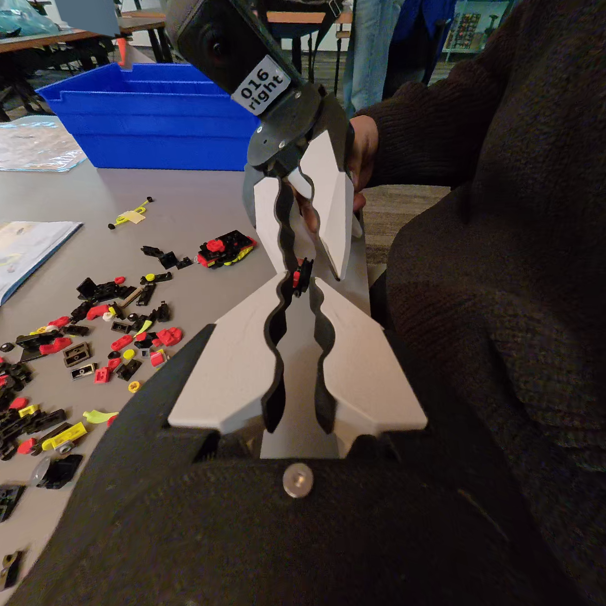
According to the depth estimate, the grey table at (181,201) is 364 mm from the camera.
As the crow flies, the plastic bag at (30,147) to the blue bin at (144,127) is 294 mm.
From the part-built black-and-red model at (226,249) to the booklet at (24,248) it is 235 mm.
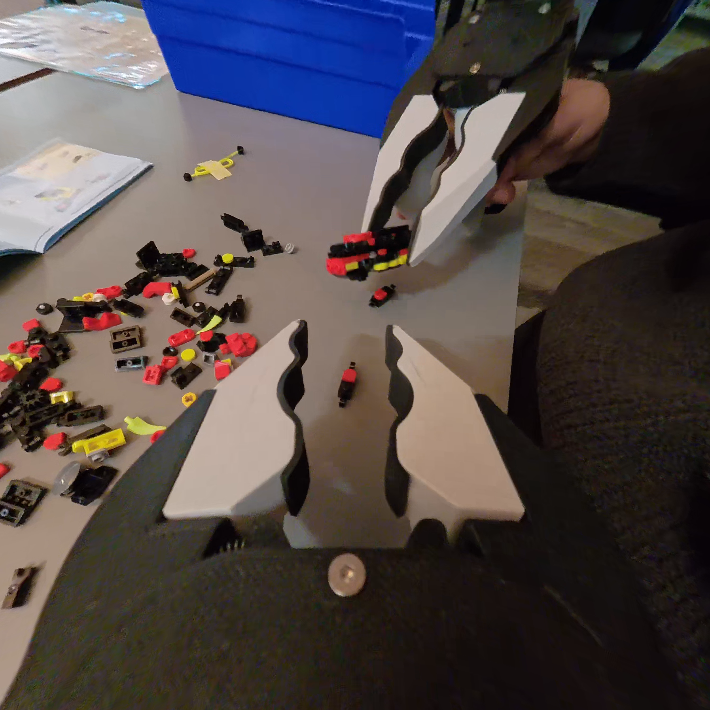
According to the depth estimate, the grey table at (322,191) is 308 mm from the camera.
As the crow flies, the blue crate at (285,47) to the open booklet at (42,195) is 267 mm.
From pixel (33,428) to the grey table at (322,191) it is 278 mm.
